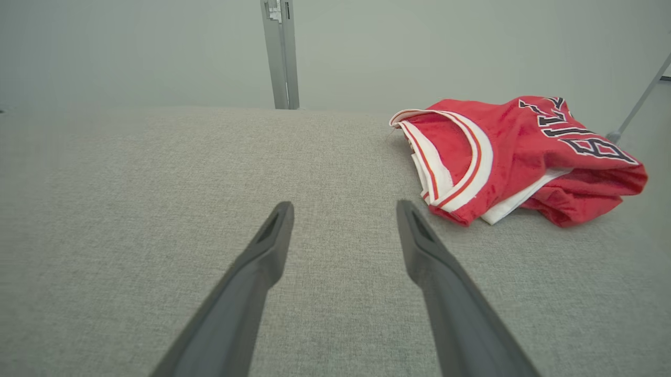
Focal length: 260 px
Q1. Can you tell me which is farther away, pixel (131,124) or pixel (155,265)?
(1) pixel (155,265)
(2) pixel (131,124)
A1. (2)

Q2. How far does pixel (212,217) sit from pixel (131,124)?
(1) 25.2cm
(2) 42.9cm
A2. (1)

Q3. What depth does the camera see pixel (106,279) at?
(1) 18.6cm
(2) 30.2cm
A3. (1)

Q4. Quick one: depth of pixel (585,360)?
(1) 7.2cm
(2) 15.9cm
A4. (2)

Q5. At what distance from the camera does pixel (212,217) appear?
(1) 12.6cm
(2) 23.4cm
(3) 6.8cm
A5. (2)

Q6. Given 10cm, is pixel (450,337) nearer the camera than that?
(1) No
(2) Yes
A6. (2)

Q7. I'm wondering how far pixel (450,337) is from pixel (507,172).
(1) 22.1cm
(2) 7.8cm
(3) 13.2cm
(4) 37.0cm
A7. (1)

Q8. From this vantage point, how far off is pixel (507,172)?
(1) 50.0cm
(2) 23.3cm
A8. (2)

